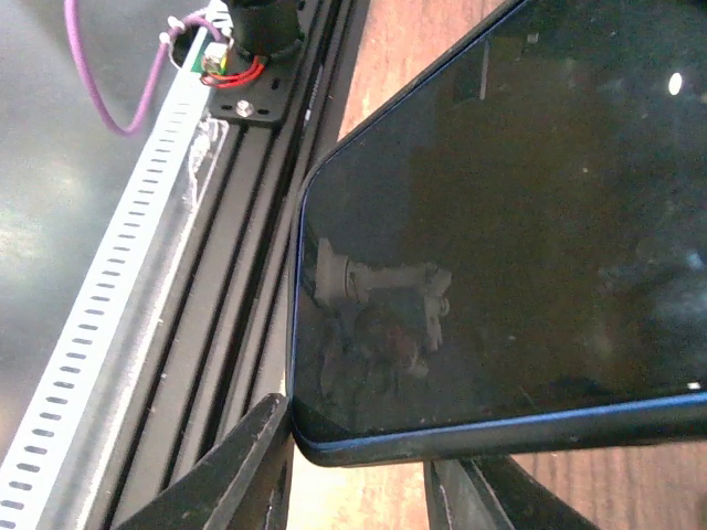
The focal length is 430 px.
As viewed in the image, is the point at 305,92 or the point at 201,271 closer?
the point at 201,271

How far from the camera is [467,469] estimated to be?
0.064m

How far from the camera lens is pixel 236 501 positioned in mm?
56

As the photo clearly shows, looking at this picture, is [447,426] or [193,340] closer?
[447,426]

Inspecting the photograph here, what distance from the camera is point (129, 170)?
381 millimetres

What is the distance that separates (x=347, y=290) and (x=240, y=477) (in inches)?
1.60

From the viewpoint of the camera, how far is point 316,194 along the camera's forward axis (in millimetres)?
109

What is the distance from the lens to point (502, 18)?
0.255ft

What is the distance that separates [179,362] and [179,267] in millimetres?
76

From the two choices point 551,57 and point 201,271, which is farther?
point 201,271

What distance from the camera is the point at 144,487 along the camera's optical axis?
0.280m

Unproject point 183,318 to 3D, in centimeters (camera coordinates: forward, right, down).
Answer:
(32.8, -12.8, 4.1)

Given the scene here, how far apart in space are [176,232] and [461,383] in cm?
33.5

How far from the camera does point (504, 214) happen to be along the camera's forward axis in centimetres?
6.7

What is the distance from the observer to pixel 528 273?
0.061 m

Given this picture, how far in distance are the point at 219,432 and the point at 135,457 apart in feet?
0.189

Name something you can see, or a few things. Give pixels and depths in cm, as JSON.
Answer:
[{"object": "black aluminium rail", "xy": [238, 232], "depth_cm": 35.4}]

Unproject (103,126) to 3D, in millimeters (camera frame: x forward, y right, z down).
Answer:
(402, -233, -130)
